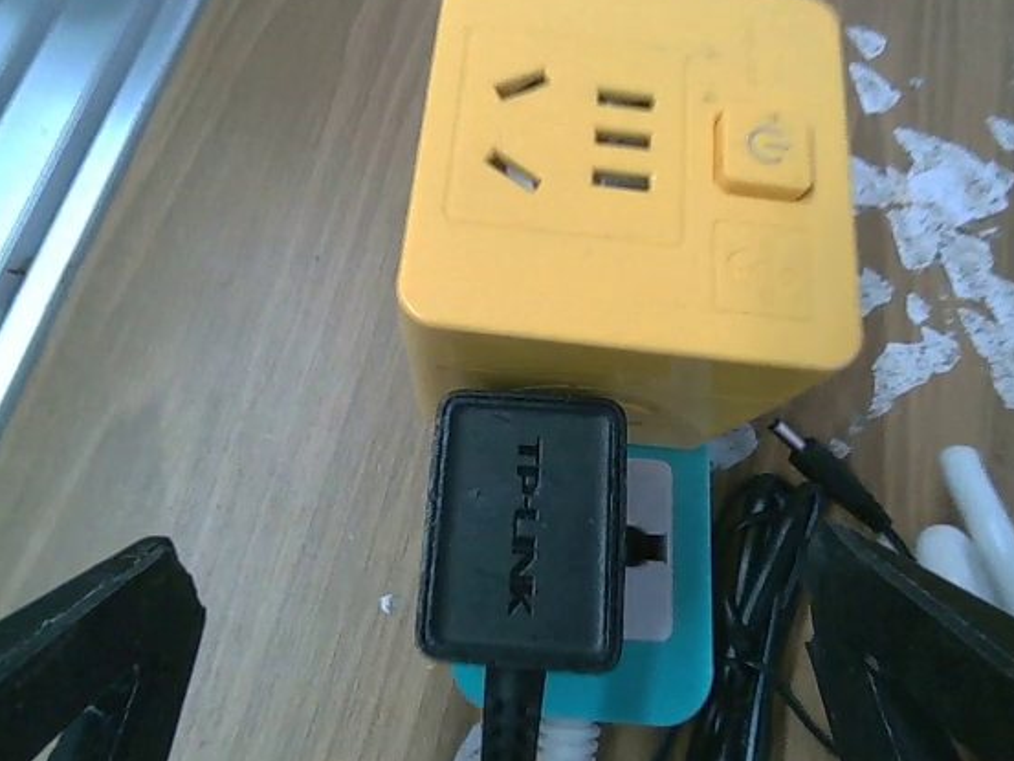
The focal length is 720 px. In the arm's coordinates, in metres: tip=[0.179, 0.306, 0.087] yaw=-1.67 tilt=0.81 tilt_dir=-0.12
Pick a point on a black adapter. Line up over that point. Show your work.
Black adapter: pixel (521, 593)
Going straight down, the gripper lands at: (501, 575)
Error right in the image ~ 0.002 m
Error up in the image ~ -0.002 m
Image right, in the arm's axes = (cos(yaw), sin(yaw)) = (cos(-1.67), sin(-1.67)) = (-0.099, -0.995)
Image up, in the arm's axes = (-sin(yaw), cos(yaw)) = (0.995, -0.099)
Move = error right * image right + error up * image up = 0.002 * (-0.099, -0.995) + (-0.002) * (0.995, -0.099) = (-0.002, -0.002) m
Goal = tip + move = (0.179, 0.306) + (-0.002, -0.002) = (0.177, 0.304) m
Length of the move = sqrt((-0.002)**2 + (-0.002)**2) = 0.003 m
Lined up before moving (within 0.02 m)? 0.003 < 0.02, so yes
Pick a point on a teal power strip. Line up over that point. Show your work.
Teal power strip: pixel (661, 683)
Going straight down, the gripper lands at: (501, 575)
Error right in the image ~ 0.029 m
Error up in the image ~ -0.018 m
Image right, in the arm's axes = (cos(yaw), sin(yaw)) = (cos(-1.67), sin(-1.67)) = (-0.099, -0.995)
Image up, in the arm's axes = (-sin(yaw), cos(yaw)) = (0.995, -0.099)
Move = error right * image right + error up * image up = 0.029 * (-0.099, -0.995) + (-0.018) * (0.995, -0.099) = (-0.021, -0.027) m
Goal = tip + move = (0.179, 0.306) + (-0.021, -0.027) = (0.158, 0.279) m
Length of the move = sqrt((-0.021)**2 + (-0.027)**2) = 0.034 m
Lined up before moving (within 0.02 m)? 0.034 >= 0.02, so no
